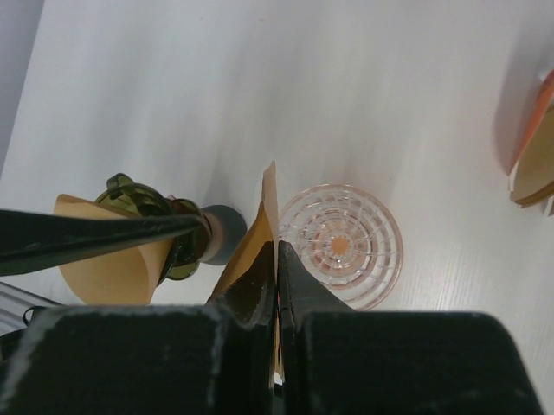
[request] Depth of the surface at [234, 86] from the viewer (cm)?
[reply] 52.3 cm
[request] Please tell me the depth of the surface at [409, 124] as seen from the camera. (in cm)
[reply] 45.6 cm
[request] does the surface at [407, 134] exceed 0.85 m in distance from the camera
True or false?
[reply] false
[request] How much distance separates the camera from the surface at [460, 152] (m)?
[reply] 0.438 m
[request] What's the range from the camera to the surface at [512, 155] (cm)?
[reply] 42.3 cm
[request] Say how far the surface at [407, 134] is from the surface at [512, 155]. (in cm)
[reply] 13.1 cm
